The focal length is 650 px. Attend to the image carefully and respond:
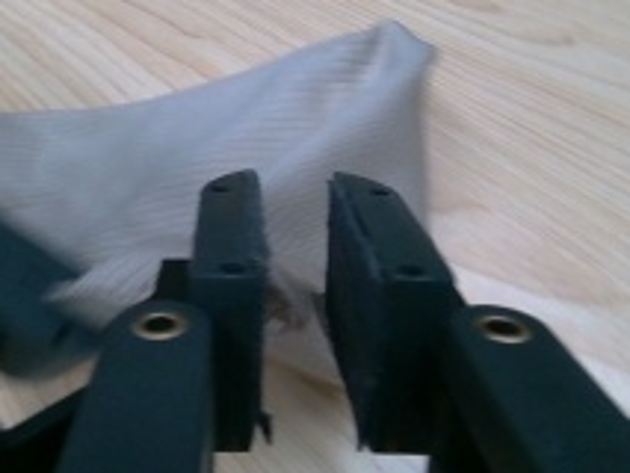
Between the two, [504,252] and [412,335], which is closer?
[412,335]

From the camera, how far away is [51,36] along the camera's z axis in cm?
26.5

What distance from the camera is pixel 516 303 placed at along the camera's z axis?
201 millimetres

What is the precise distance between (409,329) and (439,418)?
0.036ft

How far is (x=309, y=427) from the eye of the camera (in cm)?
17.8

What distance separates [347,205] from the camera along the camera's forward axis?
96mm

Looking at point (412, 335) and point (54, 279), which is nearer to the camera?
point (412, 335)

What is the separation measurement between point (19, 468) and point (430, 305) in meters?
0.048

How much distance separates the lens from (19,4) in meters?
0.278

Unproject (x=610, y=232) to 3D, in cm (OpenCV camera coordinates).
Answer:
(9.4, -0.2, 21.7)

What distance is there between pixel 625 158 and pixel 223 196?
186mm

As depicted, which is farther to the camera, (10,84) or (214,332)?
(10,84)

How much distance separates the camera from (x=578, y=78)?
25.7 cm

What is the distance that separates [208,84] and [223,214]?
156mm

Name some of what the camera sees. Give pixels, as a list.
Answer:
- cloth [208, 158]

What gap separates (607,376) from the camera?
0.190m

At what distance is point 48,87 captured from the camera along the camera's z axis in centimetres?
24.8

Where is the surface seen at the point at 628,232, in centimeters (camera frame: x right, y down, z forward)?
(9.9, -0.2, 21.7)
